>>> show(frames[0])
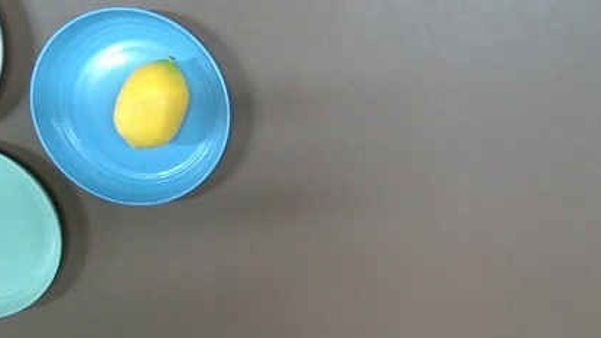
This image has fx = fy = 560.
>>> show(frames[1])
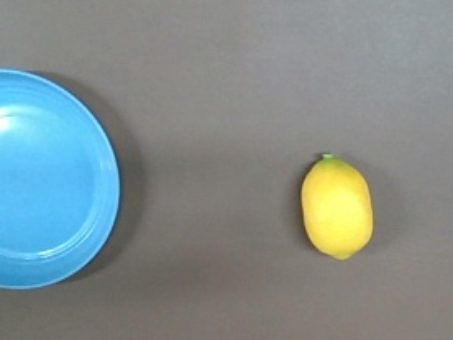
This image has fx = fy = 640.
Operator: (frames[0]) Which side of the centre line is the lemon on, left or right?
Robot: left
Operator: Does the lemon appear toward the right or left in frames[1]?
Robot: right
